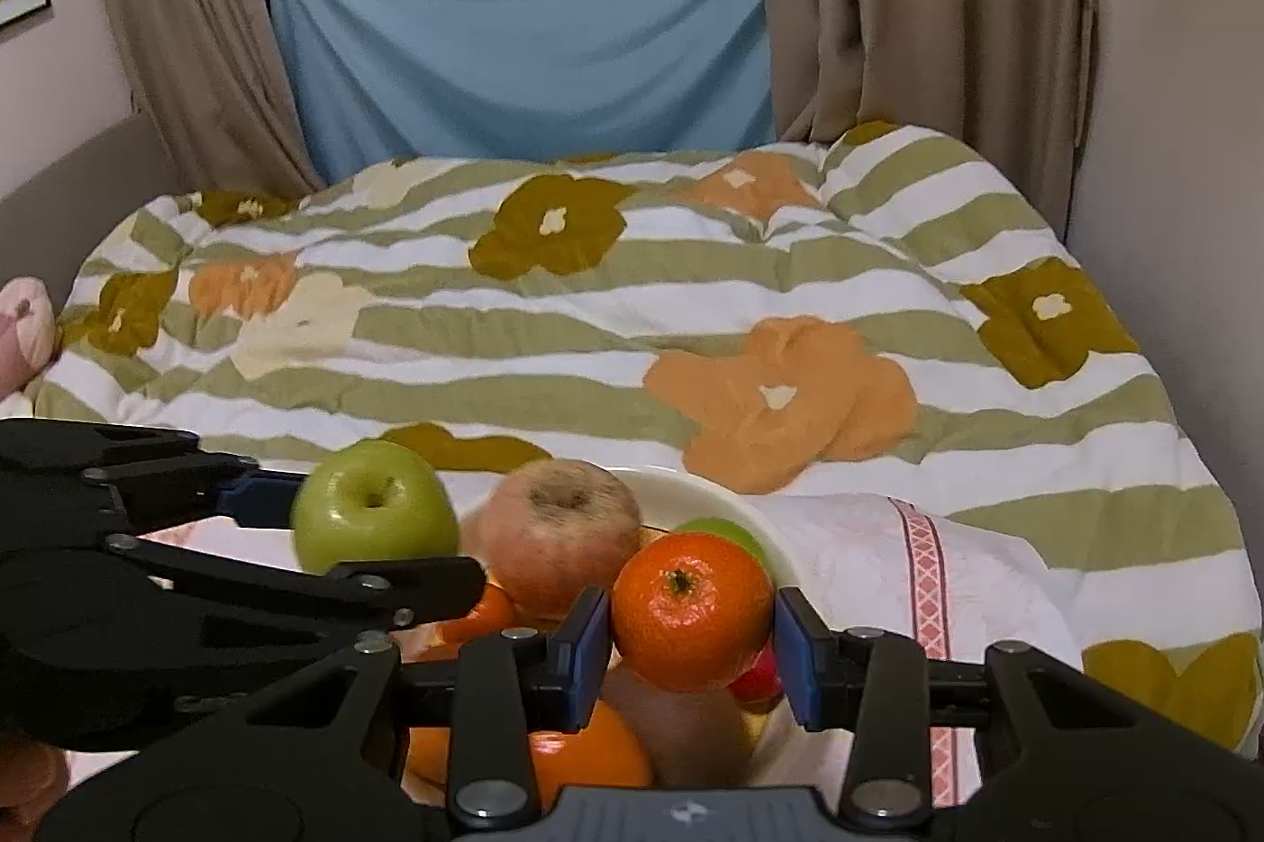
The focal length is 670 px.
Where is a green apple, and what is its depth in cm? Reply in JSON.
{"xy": [373, 517], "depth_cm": 17.0}
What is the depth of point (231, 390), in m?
0.803
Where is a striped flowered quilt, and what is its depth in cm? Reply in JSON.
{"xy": [587, 323], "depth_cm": 79.2}
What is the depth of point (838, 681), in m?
0.097
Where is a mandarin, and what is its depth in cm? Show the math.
Location: (693, 611)
Edges: (692, 532), (692, 693)
Apparent size = 693 - 532 = 161 px
Actual size: about 3.4 cm
Depth = focal length * actual size / apparent size = 670 * 3.4 / 161 = 14.1 cm
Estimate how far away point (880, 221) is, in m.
0.946
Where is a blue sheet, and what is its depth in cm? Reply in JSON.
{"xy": [533, 35], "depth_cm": 122.9}
